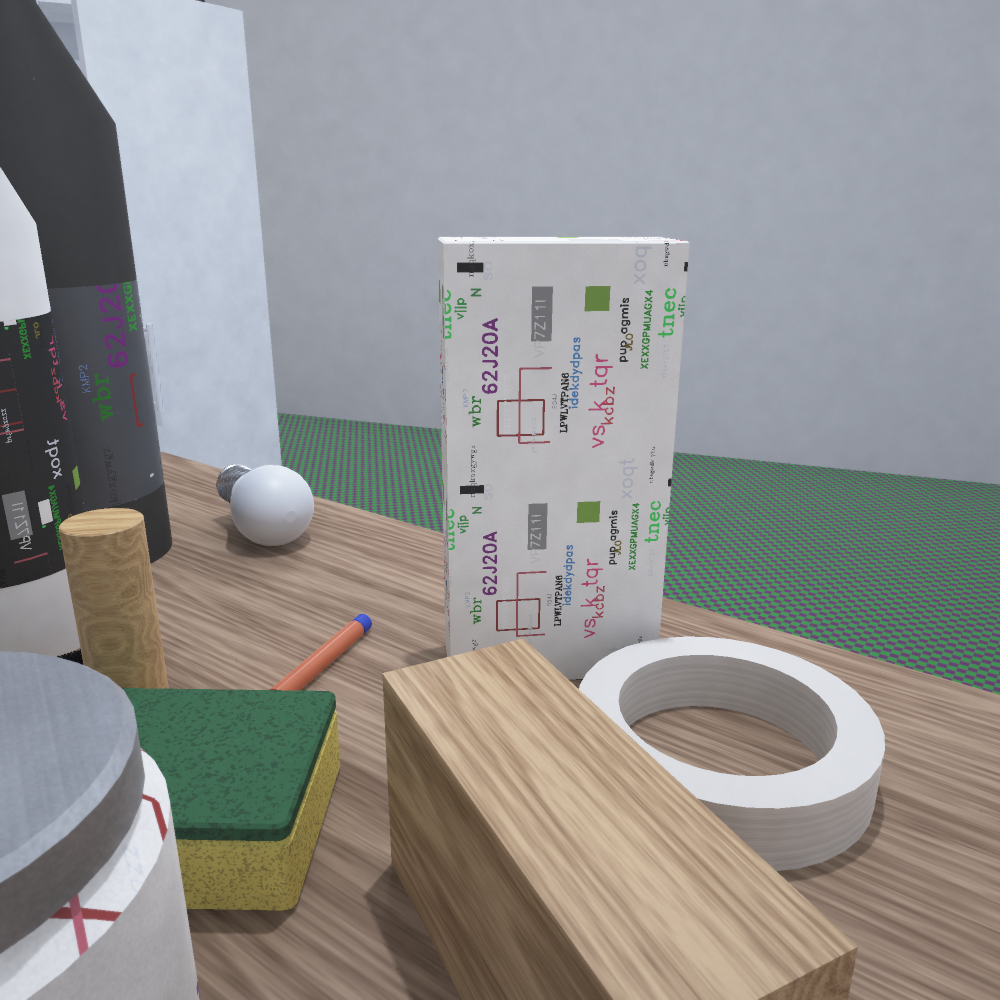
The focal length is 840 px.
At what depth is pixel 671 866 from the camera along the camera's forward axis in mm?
171

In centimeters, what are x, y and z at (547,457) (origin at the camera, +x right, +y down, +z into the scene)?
(1.9, -1.7, 32.9)

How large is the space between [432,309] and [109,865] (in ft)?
10.384

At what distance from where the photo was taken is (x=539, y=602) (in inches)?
13.75

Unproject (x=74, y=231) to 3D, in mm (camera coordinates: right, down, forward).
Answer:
(-206, -130, 407)

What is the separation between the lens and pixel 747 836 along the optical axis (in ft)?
0.841

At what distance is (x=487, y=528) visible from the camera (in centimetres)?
33.5

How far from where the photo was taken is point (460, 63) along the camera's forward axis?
113.40 inches

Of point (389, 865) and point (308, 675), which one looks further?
point (308, 675)

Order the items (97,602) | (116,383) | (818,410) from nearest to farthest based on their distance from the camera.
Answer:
(97,602) < (116,383) < (818,410)

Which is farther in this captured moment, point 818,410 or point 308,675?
point 818,410

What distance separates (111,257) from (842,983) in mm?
432

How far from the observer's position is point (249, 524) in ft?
1.579

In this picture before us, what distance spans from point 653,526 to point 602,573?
2.9 cm

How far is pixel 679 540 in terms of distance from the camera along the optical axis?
2.252 metres

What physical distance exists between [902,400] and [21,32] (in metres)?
2.804

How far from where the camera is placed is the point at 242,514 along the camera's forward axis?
481 millimetres
